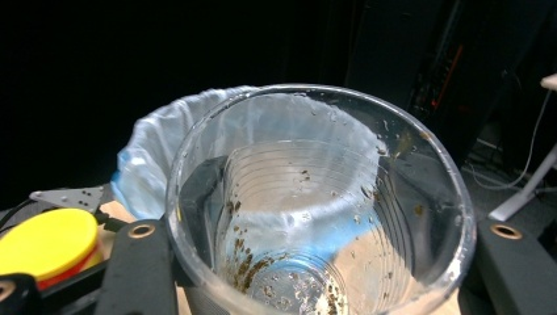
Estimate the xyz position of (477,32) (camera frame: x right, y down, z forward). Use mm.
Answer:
(1162, -729, 1649)

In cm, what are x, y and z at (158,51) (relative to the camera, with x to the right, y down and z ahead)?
(-49.8, -43.8, 118.2)

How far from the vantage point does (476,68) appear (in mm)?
1614

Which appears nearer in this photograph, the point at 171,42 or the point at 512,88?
the point at 171,42

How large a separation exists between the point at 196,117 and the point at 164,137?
0.180ft

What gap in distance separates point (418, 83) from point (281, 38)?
3.256ft

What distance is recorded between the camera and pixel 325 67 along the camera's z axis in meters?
1.649

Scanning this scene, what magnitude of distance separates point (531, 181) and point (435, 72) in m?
0.852

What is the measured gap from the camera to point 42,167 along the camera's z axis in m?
1.113

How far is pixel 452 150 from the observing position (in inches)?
68.15

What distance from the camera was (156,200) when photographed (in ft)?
0.779

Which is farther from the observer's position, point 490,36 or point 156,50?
point 490,36

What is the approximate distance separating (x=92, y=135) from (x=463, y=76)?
2055 millimetres

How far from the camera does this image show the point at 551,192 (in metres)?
1.642

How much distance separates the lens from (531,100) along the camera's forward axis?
61.69 inches

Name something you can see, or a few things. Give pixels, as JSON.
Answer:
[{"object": "clear plastic cup", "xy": [322, 202]}]

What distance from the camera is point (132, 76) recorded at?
3.821 feet
